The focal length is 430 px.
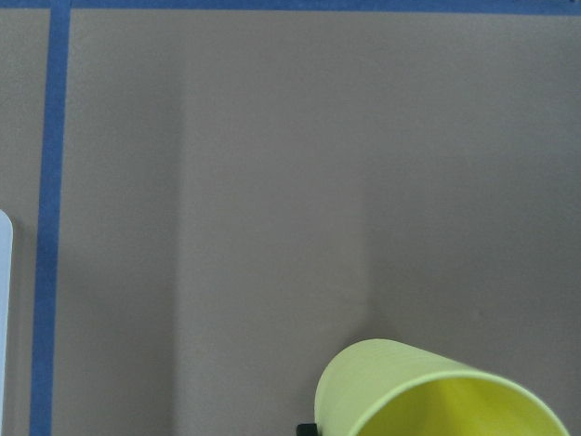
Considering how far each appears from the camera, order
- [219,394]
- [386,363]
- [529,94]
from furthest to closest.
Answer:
[529,94] > [219,394] > [386,363]

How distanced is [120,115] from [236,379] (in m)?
0.140

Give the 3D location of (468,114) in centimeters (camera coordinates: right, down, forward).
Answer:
(9.1, -5.3, 22.2)

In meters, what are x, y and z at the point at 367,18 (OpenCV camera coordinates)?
(0.040, -0.104, 0.224)

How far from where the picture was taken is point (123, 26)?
219 mm

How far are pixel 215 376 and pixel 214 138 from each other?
0.115m

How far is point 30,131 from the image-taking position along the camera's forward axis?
0.694 feet

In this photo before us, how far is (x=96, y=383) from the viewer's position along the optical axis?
201 mm

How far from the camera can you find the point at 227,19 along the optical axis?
22.1 centimetres

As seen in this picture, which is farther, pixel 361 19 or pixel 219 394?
pixel 361 19

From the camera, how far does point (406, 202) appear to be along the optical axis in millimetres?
216

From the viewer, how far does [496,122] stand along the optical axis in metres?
0.222

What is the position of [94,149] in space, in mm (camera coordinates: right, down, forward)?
(-96, -34, 212)

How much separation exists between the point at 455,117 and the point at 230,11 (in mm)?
127

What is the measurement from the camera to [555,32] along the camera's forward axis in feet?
0.747

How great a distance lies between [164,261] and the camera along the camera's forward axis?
0.208 meters

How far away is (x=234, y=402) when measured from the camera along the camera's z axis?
203 mm

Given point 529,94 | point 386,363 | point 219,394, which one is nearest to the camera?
point 386,363

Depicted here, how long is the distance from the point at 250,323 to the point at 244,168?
0.248ft

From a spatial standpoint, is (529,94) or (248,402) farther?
(529,94)

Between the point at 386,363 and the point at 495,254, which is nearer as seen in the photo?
the point at 386,363

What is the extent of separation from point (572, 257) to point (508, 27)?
0.124 metres

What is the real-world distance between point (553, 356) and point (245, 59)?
0.213 meters
